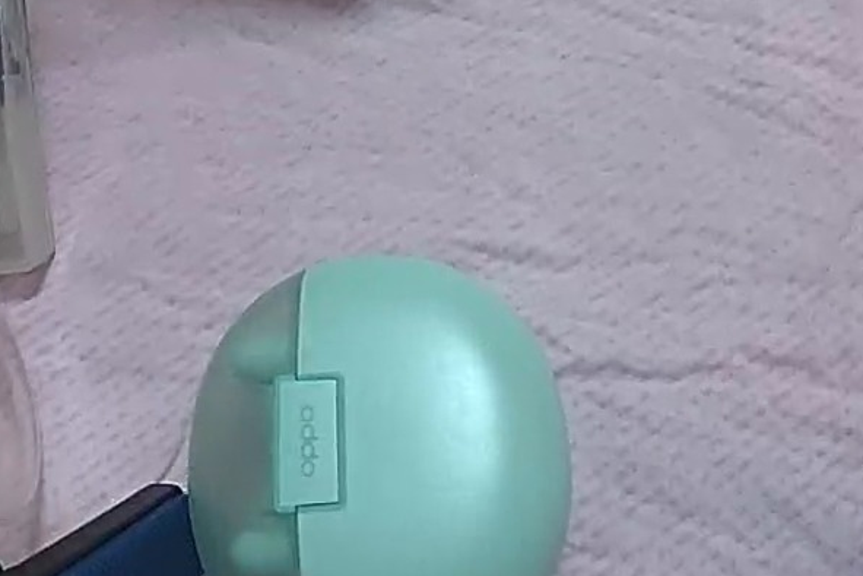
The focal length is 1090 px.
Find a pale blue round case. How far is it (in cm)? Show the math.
Pixel: (377, 453)
Opposite edges: (190, 471), (568, 471)
Span in pixels = 568 - 190 = 378 px
Real span ≈ 4.9 cm
Distance = focal length × real span / span in pixels = 1090 × 4.9 / 378 = 14.1 cm
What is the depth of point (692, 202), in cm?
17.4
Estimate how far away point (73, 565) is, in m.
0.107
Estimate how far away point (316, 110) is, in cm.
18.2
